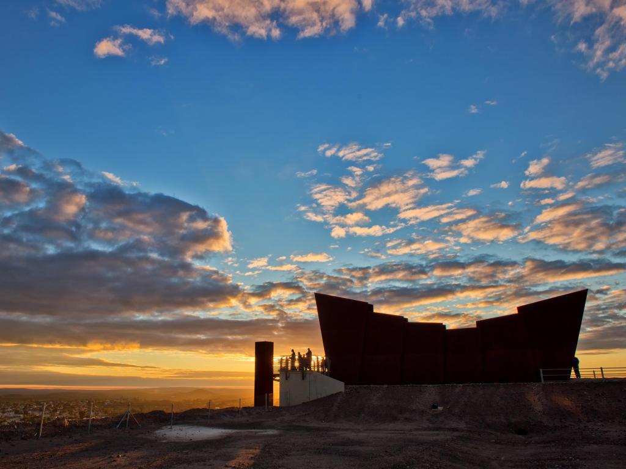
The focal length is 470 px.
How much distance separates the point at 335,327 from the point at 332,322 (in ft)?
1.69

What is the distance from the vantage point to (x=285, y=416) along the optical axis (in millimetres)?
36219

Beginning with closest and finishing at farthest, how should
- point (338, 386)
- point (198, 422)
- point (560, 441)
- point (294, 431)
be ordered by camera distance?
point (560, 441) < point (294, 431) < point (198, 422) < point (338, 386)

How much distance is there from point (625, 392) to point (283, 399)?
26.3 metres

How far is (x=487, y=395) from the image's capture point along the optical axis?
109 feet

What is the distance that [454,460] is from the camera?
18875mm

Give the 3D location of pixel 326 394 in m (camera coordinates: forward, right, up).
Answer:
(39.75, 1.17, -13.70)

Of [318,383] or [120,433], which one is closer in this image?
[120,433]

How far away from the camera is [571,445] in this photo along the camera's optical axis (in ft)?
73.4

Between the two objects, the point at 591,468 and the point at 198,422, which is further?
the point at 198,422

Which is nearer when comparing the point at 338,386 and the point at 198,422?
the point at 198,422

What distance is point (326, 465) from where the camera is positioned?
57.3 feet

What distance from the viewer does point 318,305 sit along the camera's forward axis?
4309cm

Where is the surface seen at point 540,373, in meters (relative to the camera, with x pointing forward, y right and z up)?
(35.03, 17.14, -10.47)

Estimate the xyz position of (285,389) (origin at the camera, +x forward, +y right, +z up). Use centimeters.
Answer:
(4228, -247, -1408)

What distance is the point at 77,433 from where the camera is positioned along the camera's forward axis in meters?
25.6

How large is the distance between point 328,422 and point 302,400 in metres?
8.03

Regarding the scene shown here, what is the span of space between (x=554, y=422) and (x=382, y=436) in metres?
10.8

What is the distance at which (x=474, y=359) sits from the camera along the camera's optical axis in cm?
3775

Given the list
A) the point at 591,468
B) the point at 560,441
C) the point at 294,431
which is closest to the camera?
the point at 591,468

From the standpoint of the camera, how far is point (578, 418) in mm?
27750

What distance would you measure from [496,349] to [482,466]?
20350 millimetres

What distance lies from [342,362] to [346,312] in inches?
172
